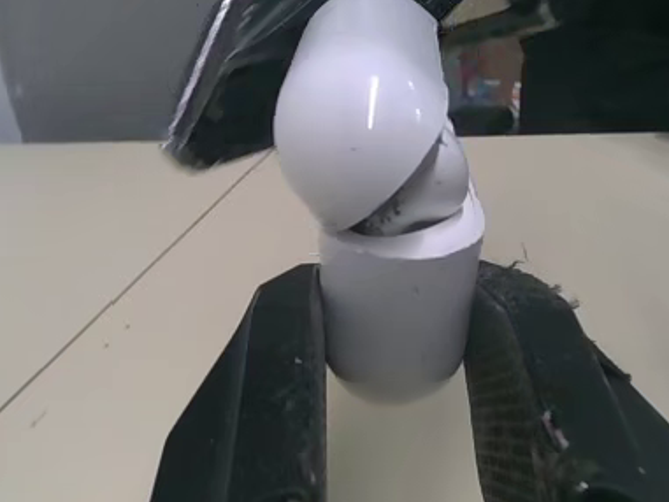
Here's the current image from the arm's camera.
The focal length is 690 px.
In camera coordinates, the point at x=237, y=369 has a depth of 0.070 m.
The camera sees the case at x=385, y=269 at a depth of 0.077 m.
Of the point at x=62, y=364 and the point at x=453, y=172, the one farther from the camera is the point at x=62, y=364.
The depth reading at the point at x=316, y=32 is 0.079 m.
